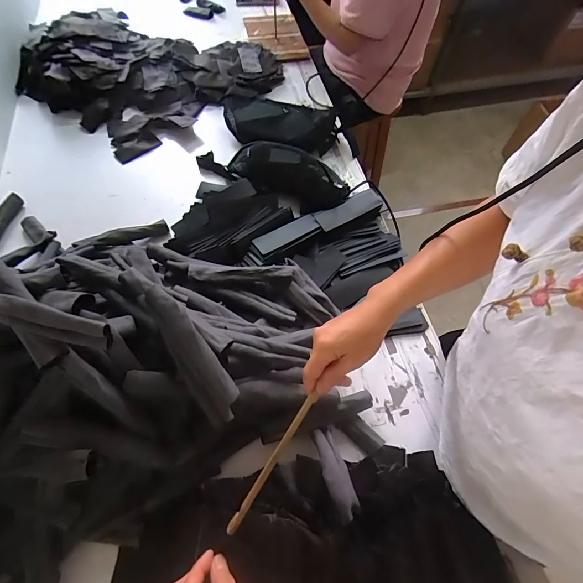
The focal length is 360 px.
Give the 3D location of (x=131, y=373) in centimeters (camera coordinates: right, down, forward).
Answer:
(-21.3, 10.9, 48.5)

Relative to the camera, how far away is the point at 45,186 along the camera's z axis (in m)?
0.850

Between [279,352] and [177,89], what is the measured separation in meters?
0.876

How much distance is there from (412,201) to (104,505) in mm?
2130

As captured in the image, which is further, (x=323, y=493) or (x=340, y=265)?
(x=340, y=265)

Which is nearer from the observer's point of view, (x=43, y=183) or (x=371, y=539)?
(x=371, y=539)

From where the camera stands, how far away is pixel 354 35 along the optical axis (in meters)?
1.025

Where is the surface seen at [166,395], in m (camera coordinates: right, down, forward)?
(-0.175, 0.146, 0.508)

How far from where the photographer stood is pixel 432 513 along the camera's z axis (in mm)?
502

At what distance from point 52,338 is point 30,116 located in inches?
35.24

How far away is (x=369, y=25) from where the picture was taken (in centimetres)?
99.2

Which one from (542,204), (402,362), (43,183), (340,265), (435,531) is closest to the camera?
(542,204)

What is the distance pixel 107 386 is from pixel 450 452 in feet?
1.462

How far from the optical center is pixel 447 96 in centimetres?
219.1

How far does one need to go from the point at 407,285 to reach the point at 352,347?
100mm

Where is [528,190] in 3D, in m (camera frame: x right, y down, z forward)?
(0.204, -0.087, 0.314)

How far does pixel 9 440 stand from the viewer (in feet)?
1.416

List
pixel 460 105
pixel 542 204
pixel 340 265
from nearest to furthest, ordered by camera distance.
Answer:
1. pixel 542 204
2. pixel 340 265
3. pixel 460 105

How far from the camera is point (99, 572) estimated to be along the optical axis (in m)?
0.500

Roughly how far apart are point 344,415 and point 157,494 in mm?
299

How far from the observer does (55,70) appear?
96.2 cm

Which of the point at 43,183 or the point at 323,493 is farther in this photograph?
the point at 43,183

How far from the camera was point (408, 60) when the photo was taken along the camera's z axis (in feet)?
3.625
